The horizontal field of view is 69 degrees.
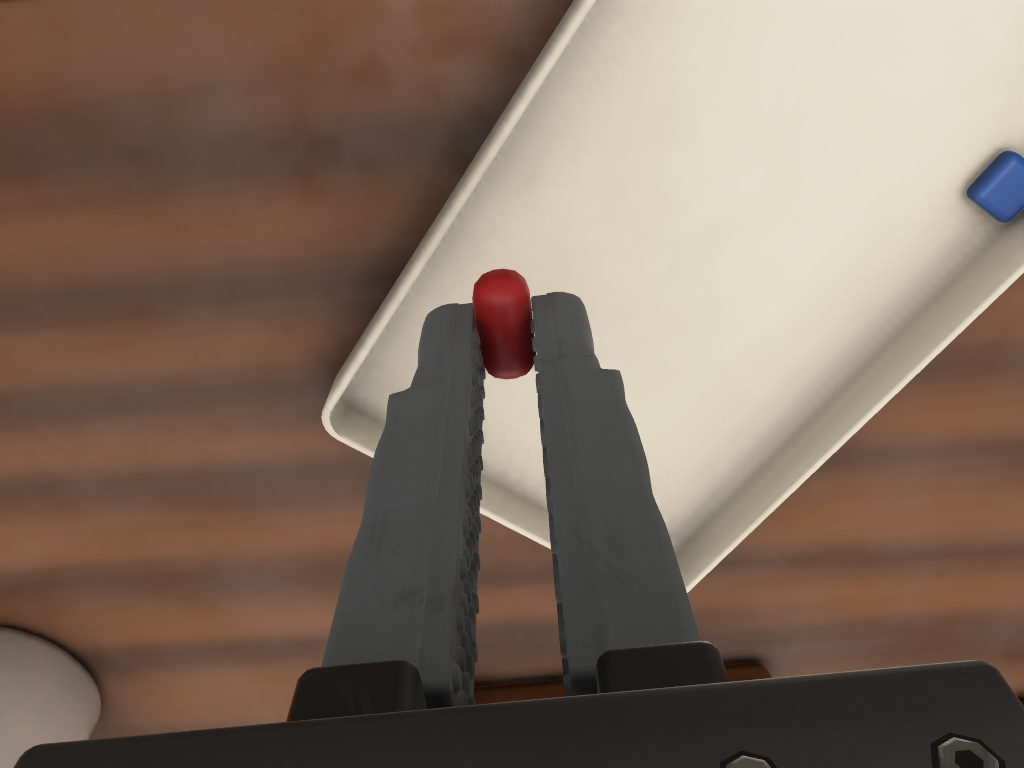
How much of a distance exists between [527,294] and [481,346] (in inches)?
0.59

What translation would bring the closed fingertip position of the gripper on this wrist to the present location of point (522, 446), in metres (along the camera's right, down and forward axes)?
(0.005, 0.036, 0.124)

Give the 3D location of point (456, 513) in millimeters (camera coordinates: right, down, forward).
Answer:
(-7, 17, 101)

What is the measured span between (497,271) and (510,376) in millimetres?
23

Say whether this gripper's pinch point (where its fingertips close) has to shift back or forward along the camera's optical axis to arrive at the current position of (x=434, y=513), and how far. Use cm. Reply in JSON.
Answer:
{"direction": "back", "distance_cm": 6.7}

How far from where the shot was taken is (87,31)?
0.222m

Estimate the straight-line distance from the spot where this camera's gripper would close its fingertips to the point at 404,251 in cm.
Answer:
10.2

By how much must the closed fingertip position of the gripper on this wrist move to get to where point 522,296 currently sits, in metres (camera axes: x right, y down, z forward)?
(0.003, -0.006, -0.015)

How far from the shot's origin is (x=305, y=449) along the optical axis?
0.296 meters

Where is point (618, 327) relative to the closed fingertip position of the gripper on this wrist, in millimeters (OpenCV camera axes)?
(39, -9, 100)

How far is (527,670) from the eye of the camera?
35.9 centimetres

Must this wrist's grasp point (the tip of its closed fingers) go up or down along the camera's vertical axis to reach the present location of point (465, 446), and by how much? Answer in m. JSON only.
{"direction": "down", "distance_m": 0.021}

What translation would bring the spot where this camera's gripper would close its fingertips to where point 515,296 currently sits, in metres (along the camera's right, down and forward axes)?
(0.002, -0.006, -0.016)

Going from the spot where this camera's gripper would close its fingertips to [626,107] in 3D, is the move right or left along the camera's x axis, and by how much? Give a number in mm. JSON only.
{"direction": "right", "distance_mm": 36}

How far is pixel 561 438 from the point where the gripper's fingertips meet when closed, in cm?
5.8

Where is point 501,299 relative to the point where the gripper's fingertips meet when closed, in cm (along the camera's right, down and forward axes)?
(-0.1, -0.6, -1.6)

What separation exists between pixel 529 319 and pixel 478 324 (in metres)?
0.011

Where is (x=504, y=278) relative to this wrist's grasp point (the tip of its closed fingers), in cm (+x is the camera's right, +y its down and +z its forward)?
(0.0, -1.0, -1.5)

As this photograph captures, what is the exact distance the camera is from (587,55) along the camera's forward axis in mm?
224

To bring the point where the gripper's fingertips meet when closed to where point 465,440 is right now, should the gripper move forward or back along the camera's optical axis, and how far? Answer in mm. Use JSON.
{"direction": "back", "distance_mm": 51}
